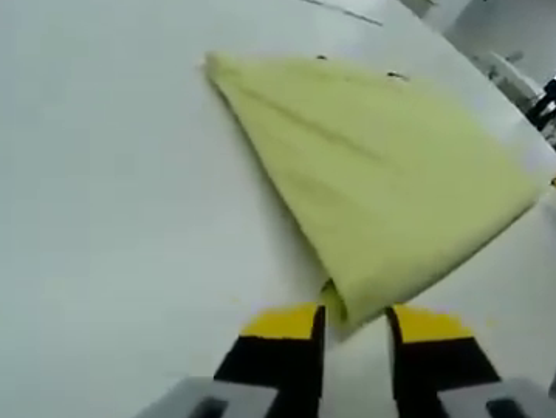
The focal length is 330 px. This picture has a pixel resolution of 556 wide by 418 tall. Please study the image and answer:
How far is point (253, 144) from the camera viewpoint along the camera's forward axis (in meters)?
0.198

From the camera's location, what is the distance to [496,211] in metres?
0.266

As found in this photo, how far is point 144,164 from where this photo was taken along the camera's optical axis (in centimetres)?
15.9

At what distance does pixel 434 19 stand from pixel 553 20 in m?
1.998

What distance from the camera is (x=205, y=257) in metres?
0.144

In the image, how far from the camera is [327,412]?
0.118m

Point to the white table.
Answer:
(44, 163)

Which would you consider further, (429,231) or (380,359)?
(429,231)

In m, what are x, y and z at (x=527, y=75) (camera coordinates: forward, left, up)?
(3.494, -3.622, 1.947)

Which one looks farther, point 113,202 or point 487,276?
point 487,276

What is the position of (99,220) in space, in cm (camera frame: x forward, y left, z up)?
(13.2, 8.1, -0.7)

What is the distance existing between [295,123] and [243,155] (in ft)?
0.176

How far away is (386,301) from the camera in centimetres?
16.1

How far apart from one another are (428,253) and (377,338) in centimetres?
7.6

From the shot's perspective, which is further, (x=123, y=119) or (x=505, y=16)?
(x=505, y=16)

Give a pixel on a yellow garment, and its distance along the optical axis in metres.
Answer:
(377, 163), 0.232 metres

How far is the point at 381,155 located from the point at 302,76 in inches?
3.92

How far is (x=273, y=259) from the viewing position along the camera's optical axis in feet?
0.514

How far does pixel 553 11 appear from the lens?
284.5cm
